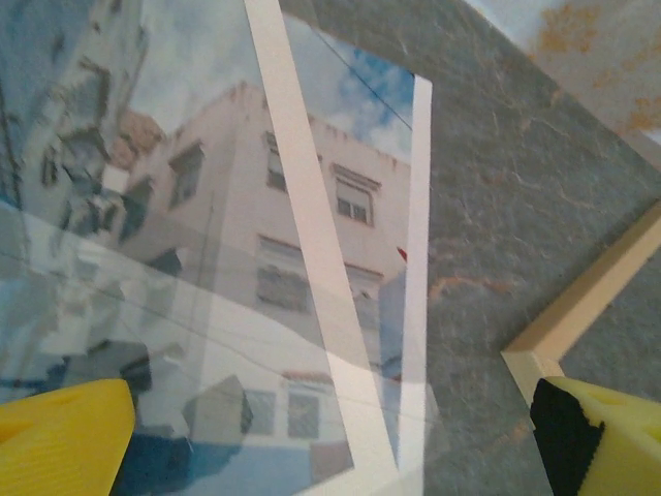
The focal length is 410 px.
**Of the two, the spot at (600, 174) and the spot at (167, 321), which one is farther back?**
The spot at (600, 174)

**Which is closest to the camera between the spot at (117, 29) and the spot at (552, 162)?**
The spot at (117, 29)

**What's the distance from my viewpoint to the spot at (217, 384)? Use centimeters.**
Around 19.2 cm

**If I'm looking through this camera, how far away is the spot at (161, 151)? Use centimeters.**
Around 20.8 cm

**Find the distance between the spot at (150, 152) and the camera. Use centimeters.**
Around 20.5 cm

